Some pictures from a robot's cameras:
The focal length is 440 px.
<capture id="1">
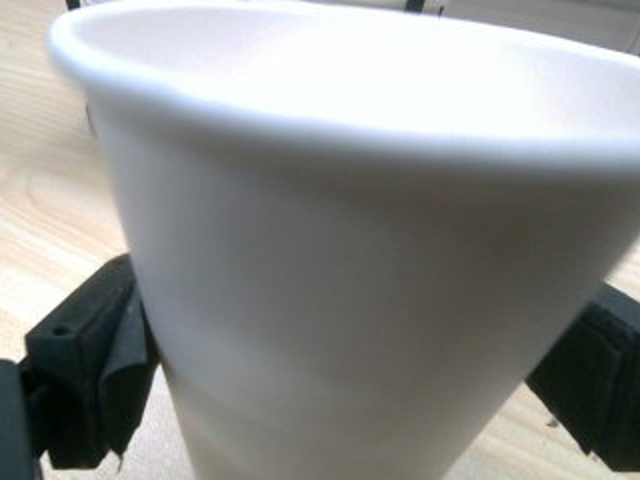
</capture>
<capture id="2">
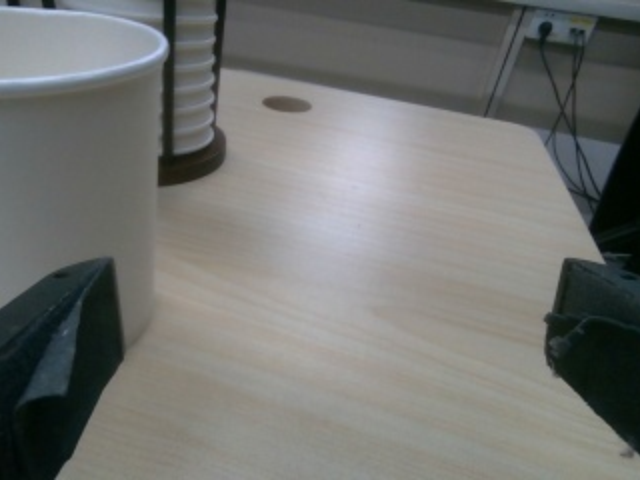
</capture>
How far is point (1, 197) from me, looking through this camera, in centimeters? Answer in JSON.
{"answer_cm": 10.1}

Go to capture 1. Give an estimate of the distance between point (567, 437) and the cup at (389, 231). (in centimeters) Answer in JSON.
{"answer_cm": 13.3}

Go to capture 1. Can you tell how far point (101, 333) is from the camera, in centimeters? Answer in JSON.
{"answer_cm": 6.2}

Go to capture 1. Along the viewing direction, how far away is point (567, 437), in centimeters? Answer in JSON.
{"answer_cm": 13.7}

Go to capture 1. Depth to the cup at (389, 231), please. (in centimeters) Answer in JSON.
{"answer_cm": 4.1}

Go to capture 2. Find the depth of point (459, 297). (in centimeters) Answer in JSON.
{"answer_cm": 20.9}

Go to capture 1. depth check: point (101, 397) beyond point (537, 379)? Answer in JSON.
{"answer": false}

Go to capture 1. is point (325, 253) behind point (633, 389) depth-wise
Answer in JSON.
{"answer": false}

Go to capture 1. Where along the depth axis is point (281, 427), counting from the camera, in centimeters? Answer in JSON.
{"answer_cm": 6.1}

